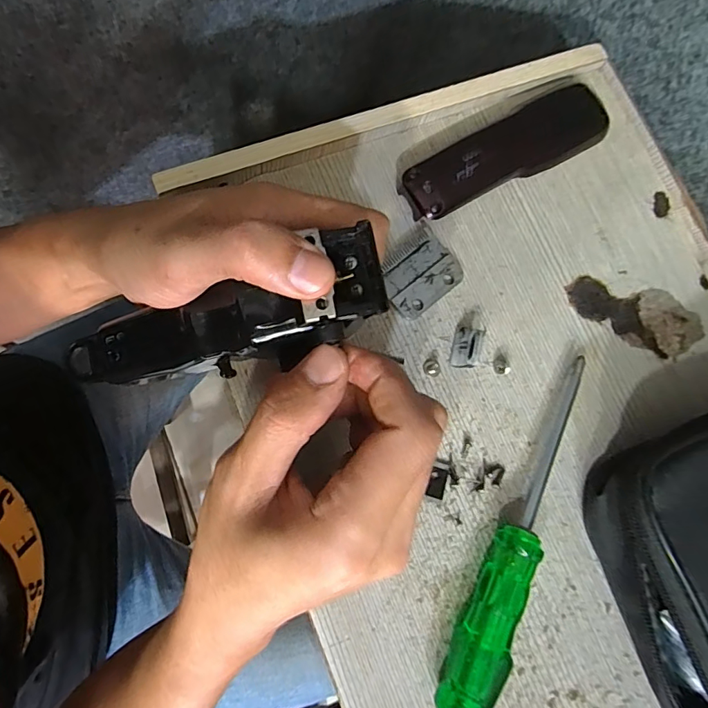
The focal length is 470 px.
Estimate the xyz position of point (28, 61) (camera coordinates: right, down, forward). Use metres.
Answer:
(-0.285, -0.255, 0.367)

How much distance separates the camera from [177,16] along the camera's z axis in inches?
15.76

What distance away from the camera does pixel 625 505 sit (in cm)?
24.0

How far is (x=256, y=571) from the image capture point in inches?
6.57

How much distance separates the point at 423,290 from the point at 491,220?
6.4 cm

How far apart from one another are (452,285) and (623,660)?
208 millimetres

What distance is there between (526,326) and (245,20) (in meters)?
0.402

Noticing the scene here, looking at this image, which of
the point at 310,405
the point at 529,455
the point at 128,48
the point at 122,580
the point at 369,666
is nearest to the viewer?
the point at 310,405

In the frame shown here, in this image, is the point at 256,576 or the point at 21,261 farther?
the point at 21,261

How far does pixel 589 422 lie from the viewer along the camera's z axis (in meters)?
0.282

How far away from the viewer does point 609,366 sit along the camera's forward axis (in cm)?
29.0

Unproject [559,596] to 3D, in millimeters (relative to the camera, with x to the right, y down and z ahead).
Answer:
(100, 123, 261)

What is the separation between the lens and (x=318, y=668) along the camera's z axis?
1.945ft

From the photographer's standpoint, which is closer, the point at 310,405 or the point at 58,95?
the point at 310,405

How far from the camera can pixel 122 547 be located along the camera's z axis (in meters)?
0.490

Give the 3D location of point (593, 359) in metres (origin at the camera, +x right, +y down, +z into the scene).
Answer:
(0.131, 0.003, 0.290)

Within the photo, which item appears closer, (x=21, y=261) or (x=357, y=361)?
(x=357, y=361)

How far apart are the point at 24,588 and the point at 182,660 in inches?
9.09

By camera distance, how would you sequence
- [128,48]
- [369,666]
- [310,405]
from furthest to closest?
[128,48]
[369,666]
[310,405]

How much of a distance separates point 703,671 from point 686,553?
48mm

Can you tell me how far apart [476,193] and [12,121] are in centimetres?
44.4

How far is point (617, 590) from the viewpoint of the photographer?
25.8cm

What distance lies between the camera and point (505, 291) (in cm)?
28.8
